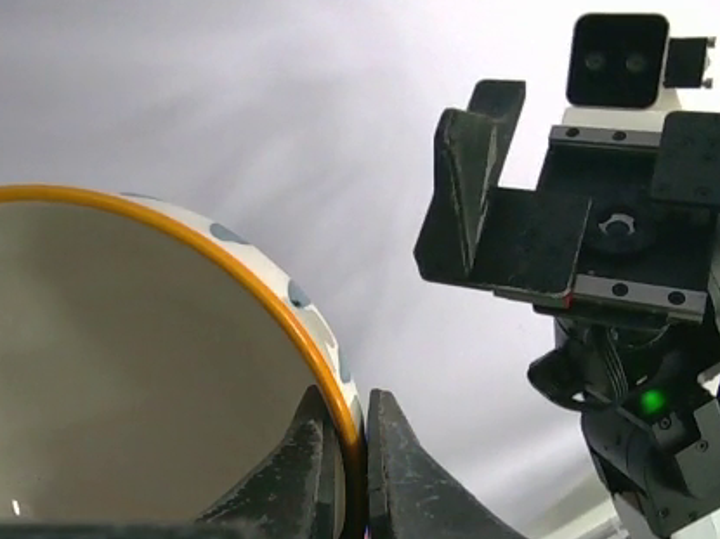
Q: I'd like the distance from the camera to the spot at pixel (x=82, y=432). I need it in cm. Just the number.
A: 16.9
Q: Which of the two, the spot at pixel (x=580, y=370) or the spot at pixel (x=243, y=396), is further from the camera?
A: spot at pixel (x=580, y=370)
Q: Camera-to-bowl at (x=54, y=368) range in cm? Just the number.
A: 16.6
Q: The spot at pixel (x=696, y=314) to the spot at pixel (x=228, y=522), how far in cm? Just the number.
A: 21.9
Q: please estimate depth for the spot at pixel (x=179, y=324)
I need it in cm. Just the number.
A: 15.7
